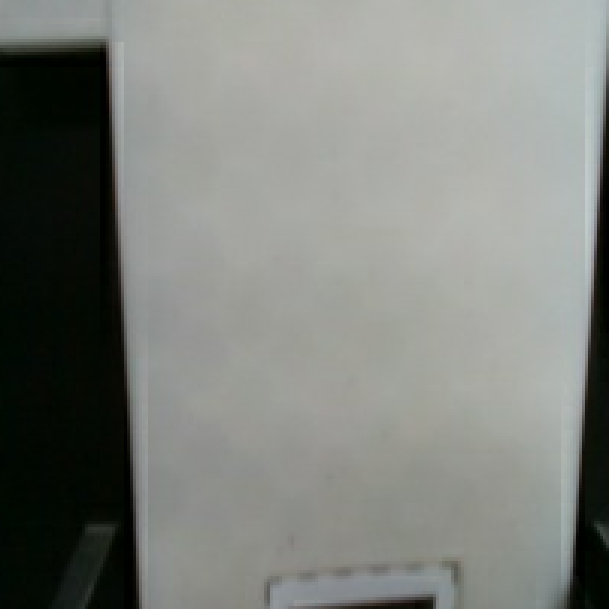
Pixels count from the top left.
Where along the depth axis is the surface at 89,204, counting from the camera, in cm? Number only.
21.3
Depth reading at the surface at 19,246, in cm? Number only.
21.2
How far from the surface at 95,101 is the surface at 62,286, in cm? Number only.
4.8
